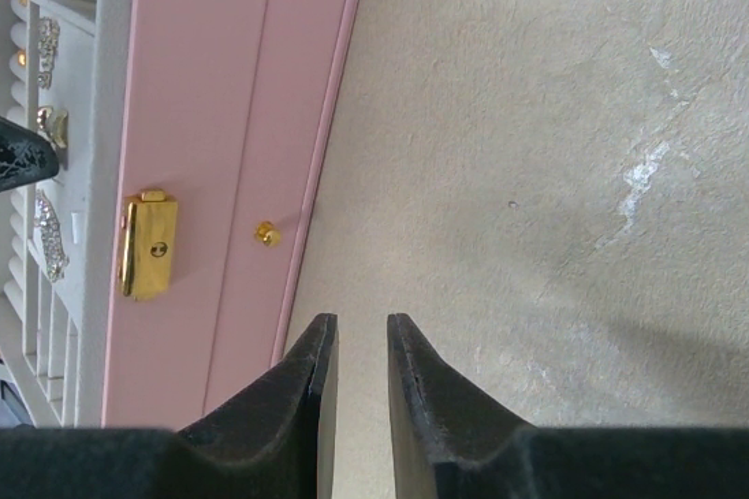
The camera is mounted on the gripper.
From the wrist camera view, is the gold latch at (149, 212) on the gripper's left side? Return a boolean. True
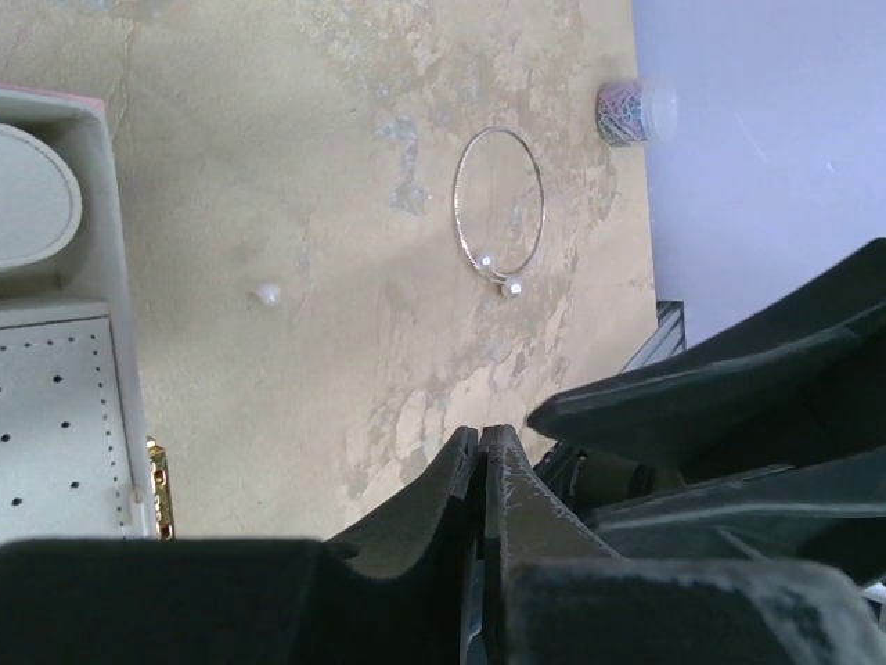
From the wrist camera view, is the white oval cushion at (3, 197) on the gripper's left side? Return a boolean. True
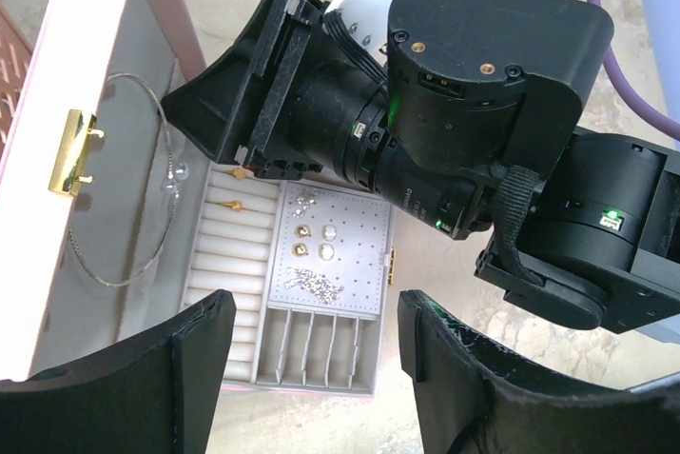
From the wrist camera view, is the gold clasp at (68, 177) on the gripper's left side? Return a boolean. True
